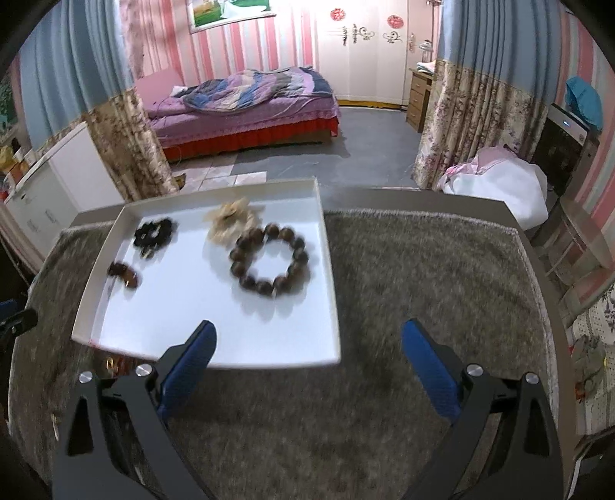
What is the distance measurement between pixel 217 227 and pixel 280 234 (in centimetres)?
8.8

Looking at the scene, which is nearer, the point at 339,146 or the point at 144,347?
the point at 144,347

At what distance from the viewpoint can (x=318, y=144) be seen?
205.3cm

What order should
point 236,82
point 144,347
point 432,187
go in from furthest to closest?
point 236,82 → point 432,187 → point 144,347

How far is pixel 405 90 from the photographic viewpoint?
2.644 meters

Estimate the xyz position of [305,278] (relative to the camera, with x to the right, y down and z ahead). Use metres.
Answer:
(-0.003, 0.028, 0.258)

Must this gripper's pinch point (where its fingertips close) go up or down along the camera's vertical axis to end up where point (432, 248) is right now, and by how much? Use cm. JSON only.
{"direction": "up", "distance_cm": 4.3}

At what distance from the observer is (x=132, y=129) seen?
38.33 inches

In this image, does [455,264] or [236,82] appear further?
[236,82]

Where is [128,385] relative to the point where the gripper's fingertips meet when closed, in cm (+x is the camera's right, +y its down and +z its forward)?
(-6.1, 0.8, -7.7)

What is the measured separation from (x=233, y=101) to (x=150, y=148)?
0.895m

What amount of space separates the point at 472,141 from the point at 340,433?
1.682 meters

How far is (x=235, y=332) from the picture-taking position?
0.221 m

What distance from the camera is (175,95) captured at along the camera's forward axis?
215.4 cm

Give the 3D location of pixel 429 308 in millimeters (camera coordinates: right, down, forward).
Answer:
(132, 60, 229)

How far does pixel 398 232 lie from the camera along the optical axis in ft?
0.978

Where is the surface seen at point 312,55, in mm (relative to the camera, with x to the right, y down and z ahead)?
(57, -2853, 2538)

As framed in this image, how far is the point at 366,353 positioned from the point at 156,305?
242 mm

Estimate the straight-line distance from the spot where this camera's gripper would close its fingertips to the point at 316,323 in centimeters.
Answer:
10.3

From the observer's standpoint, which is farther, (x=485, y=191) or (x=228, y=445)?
(x=485, y=191)

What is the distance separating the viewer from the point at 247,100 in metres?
1.632

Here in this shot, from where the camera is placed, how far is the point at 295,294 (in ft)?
0.810

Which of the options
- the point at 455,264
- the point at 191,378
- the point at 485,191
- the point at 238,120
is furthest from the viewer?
the point at 238,120

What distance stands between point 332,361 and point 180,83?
436.1 centimetres

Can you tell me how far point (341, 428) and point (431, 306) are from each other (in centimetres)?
15.6

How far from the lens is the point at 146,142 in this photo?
3.565 ft

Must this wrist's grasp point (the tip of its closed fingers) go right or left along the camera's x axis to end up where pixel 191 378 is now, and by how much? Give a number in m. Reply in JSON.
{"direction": "left", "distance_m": 0.049}
